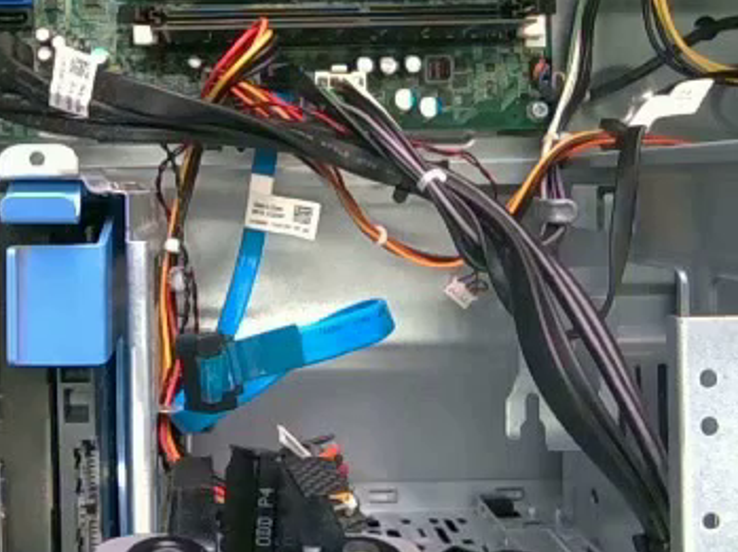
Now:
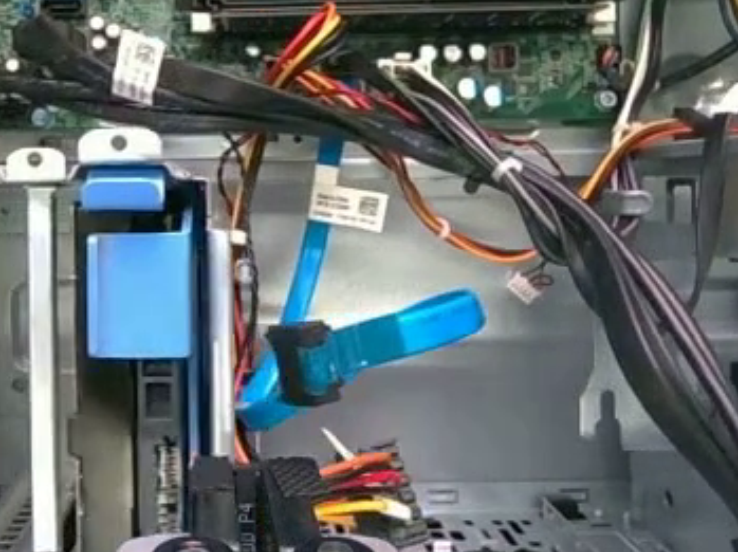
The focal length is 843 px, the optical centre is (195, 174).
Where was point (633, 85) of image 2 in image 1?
[563, 97]
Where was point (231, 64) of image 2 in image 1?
[175, 75]
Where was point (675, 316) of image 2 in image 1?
[587, 321]
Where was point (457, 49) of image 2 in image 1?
[393, 61]
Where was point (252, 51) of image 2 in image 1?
[194, 63]
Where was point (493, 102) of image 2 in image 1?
[429, 113]
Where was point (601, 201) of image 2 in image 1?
[530, 209]
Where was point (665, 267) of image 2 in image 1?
[582, 274]
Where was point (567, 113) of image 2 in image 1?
[502, 123]
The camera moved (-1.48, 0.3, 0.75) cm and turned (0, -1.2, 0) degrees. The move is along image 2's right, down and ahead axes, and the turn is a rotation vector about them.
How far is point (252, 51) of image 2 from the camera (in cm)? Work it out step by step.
In image 1: (194, 63)
Lens distortion: small
With the camera's turn undone = (194, 63) rotated by (0, 1.2, 0) degrees = (212, 63)
Parallax in x = 212 - 252 = -40 px
Pixels from centre = 212 - 195 = 17 px
Depth = (focal length · move right - pixels from centre · move ahead) / parallax = (843 · (-1.48) - 17 · 0.75) / (-40) = (-1247.64 - 12.75) / (-40) = -1260.39 / (-40) = 31.5 cm
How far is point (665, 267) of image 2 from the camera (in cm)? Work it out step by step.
In image 1: (582, 274)
Lens distortion: small
With the camera's turn undone = (582, 274) rotated by (0, 1.2, 0) degrees = (604, 275)
Parallax in x = 604 - 665 = -61 px
Pixels from centre = 604 - 195 = 409 px
Depth = (focal length · move right - pixels from centre · move ahead) / parallax = (843 · (-1.48) - 409 · 0.75) / (-61) = (-1247.64 - 306.75) / (-61) = -1554.39 / (-61) = 25.5 cm
